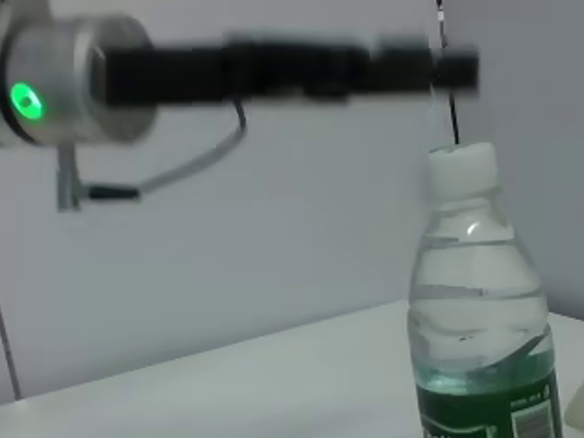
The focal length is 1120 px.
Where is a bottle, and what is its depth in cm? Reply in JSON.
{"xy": [481, 337], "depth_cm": 45.0}
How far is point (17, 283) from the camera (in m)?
0.87
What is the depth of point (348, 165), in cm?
94.5
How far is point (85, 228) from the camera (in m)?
0.88
